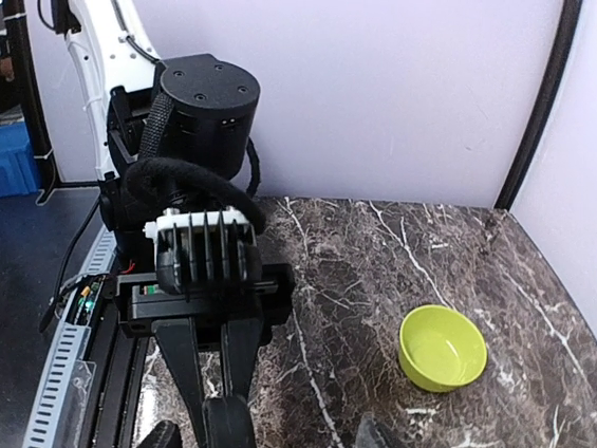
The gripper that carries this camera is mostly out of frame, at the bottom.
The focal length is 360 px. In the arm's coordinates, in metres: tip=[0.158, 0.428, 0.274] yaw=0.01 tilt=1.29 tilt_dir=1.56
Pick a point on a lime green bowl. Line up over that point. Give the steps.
Lime green bowl: at (444, 353)
Where the gripper would land: below the picture
Gap right in the picture: about 0.238 m
Gap up in the picture: about 0.187 m
Picture right, in the arm's axes = (cos(yaw), sin(yaw)) = (cos(0.01), sin(0.01)) = (1.000, 0.010)
Picture up, in the arm's axes = (-sin(yaw), cos(yaw)) = (-0.010, 1.000)
Move = gap right * picture right + gap up * picture up = 0.238 * (1.000, 0.010) + 0.187 * (-0.010, 1.000) = (0.236, 0.189) m
Goal = tip + move = (0.158, 0.428) + (0.236, 0.189) = (0.394, 0.617) m
Distance to move = sqrt(0.236^2 + 0.189^2) = 0.302 m
Lined up before moving (within 0.02 m)? 0.302 >= 0.02, so no
